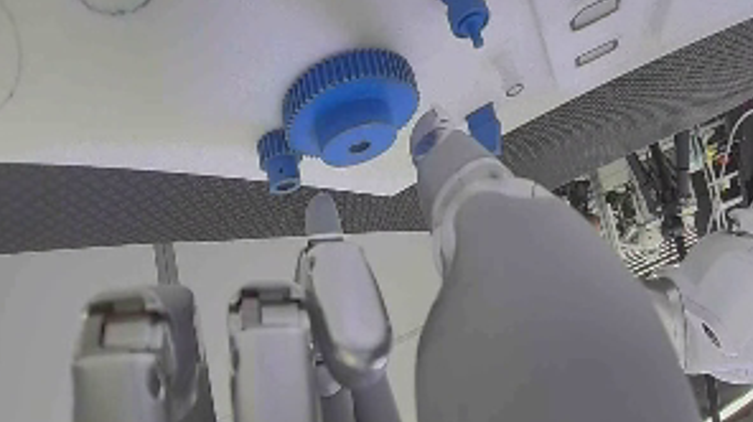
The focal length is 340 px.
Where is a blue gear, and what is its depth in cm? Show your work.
Location: (344, 110)
Edge pixels: (338, 56), (364, 160)
Span in the image = sqrt((364 - 338)**2 + (160 - 56)**2) = 107 px
Actual span ~ 4.5 cm
Distance from the camera = focal length * actual span / span in the image = 340 * 4.5 / 107 = 14.3 cm
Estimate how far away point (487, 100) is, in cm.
20.0
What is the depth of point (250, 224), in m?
0.277
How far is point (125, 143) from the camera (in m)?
0.111
